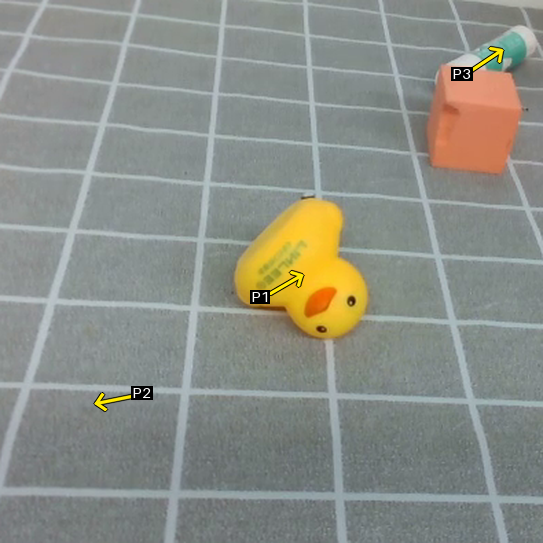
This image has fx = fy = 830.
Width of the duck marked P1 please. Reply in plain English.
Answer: For the duck marked P1, the width is 4.2 cm.
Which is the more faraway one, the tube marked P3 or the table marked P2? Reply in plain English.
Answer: Between the tube marked P3 and the table marked P2, the one lying at greater depth is the tube.
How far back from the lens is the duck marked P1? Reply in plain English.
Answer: The distance between the lens and the duck marked P1 is 27.4 cm.
